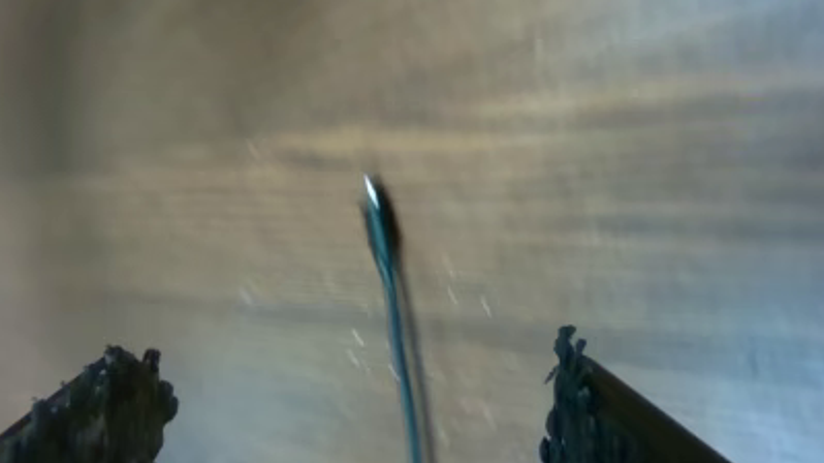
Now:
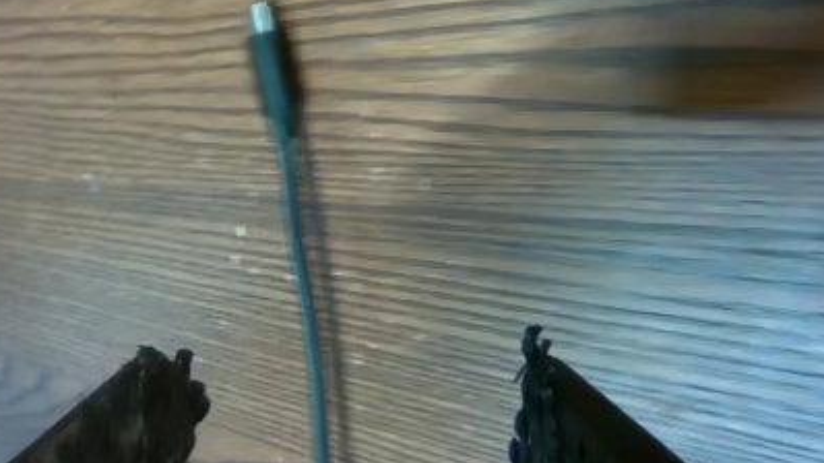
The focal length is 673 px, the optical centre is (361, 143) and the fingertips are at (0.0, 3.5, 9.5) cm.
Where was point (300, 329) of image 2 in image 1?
[401, 414]
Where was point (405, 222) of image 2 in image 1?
[474, 333]
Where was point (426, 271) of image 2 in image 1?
[492, 371]
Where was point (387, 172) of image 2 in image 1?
[460, 297]
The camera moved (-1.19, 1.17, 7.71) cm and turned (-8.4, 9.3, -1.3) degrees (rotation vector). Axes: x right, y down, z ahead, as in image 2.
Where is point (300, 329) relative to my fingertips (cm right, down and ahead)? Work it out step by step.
Same point in image 1: (401, 414)
Lens distortion: small
Corrected for the turn = (401, 414) rotated by (8.4, -9.3, 1.3) degrees = (287, 305)
Parallax in y = 305 - 329 = -24 px
Pixels from centre = 305 - 143 = 162 px
Depth = (focal length · move down - pixels from centre · move ahead) / parallax = (673 · 1.17 - 162 · 7.71) / (-24) = (787.41 - 1249.02) / (-24) = -461.61 / (-24) = 19.2 cm
Right of the camera = (x - centre x) · depth / focal length = (300 - 361) · 19.2 / 673 = -1.7 cm
Down from the camera = (y - centre y) · depth / focal length = (329 - 143) · 19.2 / 673 = 5.3 cm
Offset = (right, down, depth) - fingertips = (-1.7, 5.3, 19.2) - (0.0, 3.5, 9.5) = (-1.7, 1.8, 9.7) cm
Would closing now pinch that exact spot? no
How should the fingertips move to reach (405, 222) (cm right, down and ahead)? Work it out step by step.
Same point in image 1: (474, 333)
Lens distortion: small
Corrected for the turn = (474, 333) rotated by (8.4, -9.3, 1.3) degrees = (359, 229)
Parallax in x = 359 - 405 = -46 px
Pixels from centre = 359 - 361 = -2 px
Depth = (focal length · move right - pixels from centre · move ahead) / parallax = (673 · (-1.19) - (-2) · 7.71) / (-46) = (-800.87 - (-15.42)) / (-46) = -785.45 / (-46) = 17.1 cm
Right of the camera = (x - centre x) · depth / focal length = (405 - 361) · 17.1 / 673 = 1.1 cm
Down from the camera = (y - centre y) · depth / focal length = (222 - 143) · 17.1 / 673 = 2.0 cm
Offset = (right, down, depth) - fingertips = (1.1, 2.0, 17.1) - (0.0, 3.5, 9.5) = (1.1, -1.5, 7.6) cm
Would closing now pinch that exact spot? no
